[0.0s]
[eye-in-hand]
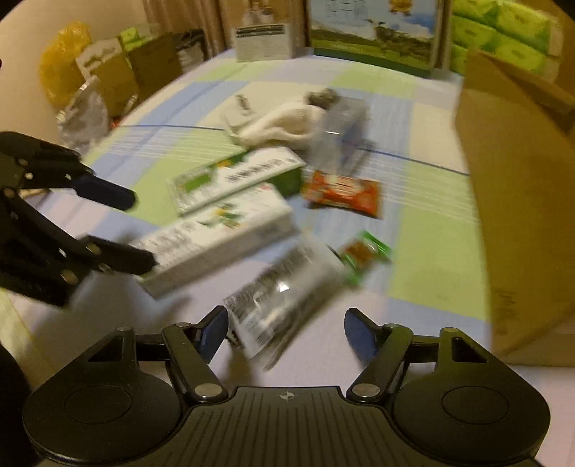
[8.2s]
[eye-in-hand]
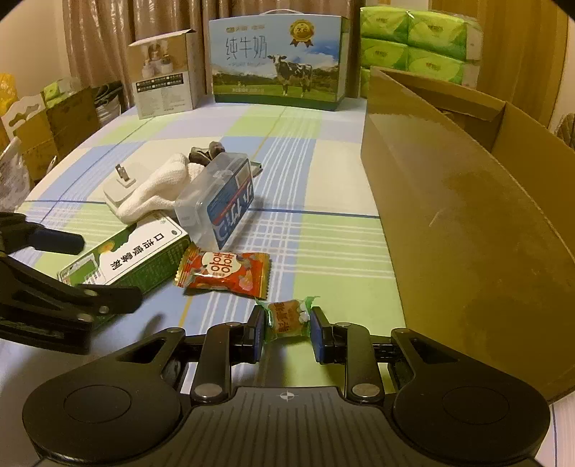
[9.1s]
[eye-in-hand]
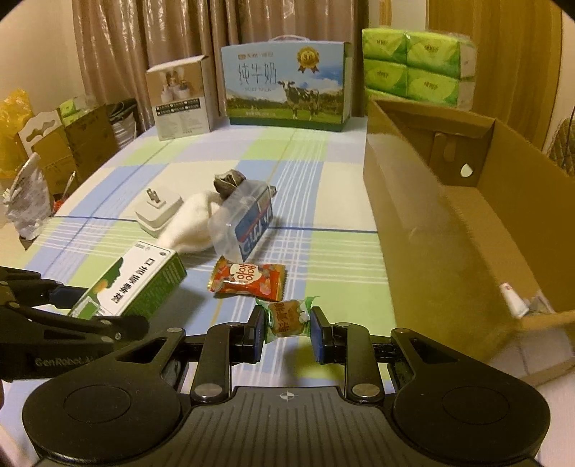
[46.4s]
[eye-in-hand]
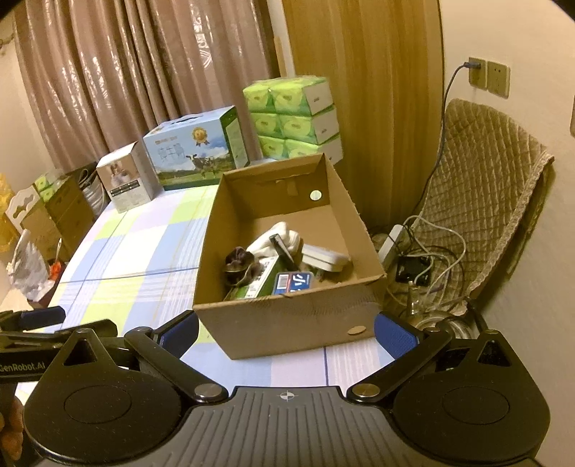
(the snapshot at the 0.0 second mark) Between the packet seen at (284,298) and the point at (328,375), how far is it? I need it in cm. 5.4 cm
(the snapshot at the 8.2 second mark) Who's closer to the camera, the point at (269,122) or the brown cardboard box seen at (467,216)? the brown cardboard box seen at (467,216)
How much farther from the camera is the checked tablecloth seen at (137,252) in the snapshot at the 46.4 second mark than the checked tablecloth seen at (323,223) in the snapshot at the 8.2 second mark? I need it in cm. 34.9 cm
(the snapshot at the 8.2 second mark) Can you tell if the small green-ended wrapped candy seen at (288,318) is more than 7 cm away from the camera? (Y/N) Y
